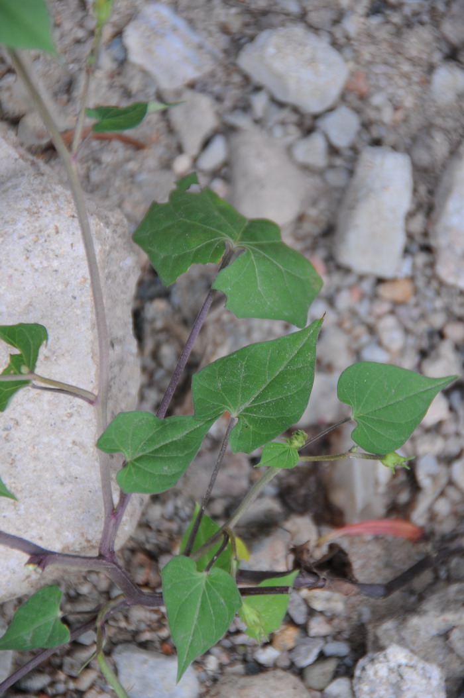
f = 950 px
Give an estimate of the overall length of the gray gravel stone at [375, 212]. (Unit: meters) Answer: 0.047 m
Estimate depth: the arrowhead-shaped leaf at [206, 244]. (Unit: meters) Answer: 0.299 m
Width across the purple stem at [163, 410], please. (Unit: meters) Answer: 0.002 m
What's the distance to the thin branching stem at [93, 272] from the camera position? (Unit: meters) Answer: 0.257 m
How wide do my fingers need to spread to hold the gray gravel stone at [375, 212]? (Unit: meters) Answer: 0.023 m
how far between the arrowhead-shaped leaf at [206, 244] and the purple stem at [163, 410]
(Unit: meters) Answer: 0.055 m
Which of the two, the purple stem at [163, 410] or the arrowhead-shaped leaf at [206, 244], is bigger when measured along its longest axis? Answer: the purple stem
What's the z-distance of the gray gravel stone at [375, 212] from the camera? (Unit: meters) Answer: 0.347 m
